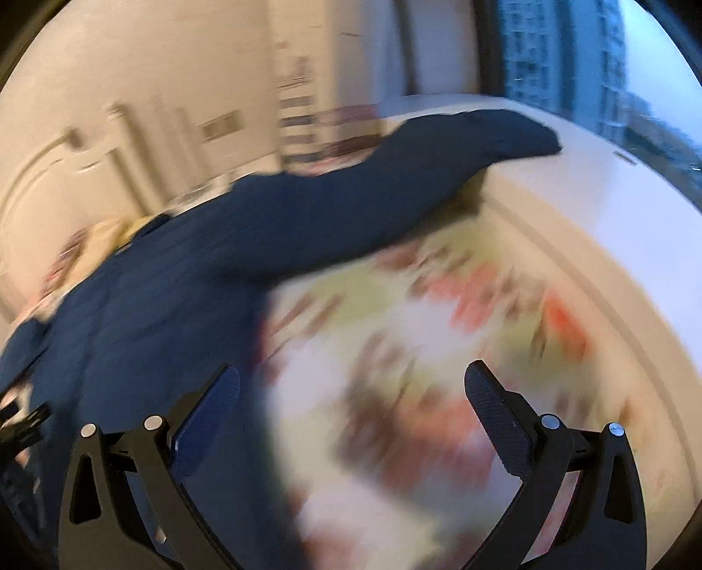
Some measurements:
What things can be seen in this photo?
A dark blue garment, a bed with a patterned sheet, a pale headboard, a striped curtain, a window with a wide sill, and two gripper fingers.
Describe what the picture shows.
A gripper faces a dark blue garment spread out on a bed with a floral sheet, with one sleeve reaching onto a white windowsill.
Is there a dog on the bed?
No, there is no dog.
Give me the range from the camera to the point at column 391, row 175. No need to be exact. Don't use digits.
Two hundred sixty-seven millimetres.
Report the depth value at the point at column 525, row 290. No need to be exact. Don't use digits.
One hundred ninety-five millimetres.
